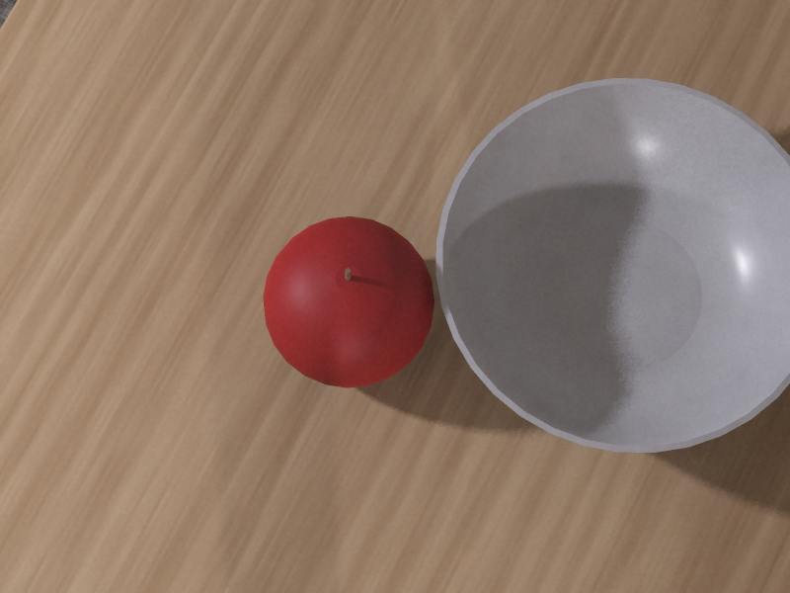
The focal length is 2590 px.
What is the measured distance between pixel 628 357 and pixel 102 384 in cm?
24.6

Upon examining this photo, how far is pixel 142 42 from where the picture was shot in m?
1.259

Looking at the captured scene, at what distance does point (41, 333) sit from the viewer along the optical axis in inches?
47.77

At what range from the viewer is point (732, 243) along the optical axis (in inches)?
47.94

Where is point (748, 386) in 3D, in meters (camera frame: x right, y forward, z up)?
(0.161, 1.177, -0.041)

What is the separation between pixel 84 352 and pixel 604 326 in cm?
24.4

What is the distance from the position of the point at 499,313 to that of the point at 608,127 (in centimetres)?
10.2

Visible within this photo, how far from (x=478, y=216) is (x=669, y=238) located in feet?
0.312

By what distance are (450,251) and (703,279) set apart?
0.126m

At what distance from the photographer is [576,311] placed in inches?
47.81

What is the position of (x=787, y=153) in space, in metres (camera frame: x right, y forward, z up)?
(0.180, 1.187, 0.065)

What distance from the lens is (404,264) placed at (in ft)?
3.800

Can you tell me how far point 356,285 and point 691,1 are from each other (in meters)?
0.246

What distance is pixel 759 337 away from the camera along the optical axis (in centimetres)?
119.5

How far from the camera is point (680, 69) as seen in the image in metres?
1.257

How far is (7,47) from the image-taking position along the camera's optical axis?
125.7cm

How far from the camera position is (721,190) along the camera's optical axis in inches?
47.92

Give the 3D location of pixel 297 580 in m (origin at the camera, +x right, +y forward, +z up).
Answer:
(-0.044, 1.179, -0.129)
